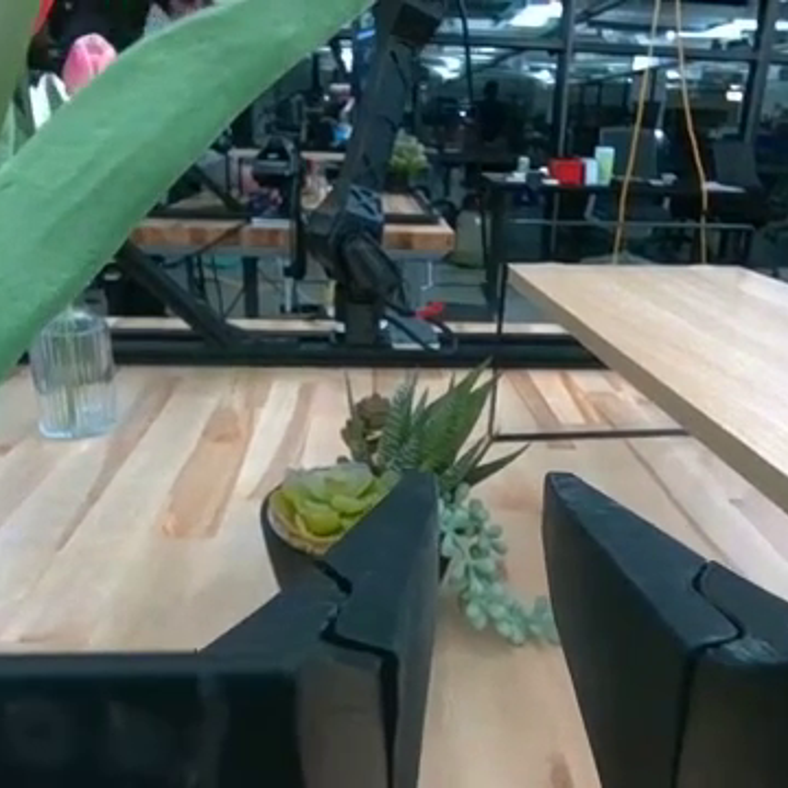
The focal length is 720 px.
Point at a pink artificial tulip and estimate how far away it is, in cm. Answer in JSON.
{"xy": [88, 44], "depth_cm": 59.0}
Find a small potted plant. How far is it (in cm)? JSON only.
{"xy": [406, 434], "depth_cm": 36.4}
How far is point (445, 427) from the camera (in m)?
0.366
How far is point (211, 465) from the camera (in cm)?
53.2
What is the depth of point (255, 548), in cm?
43.2
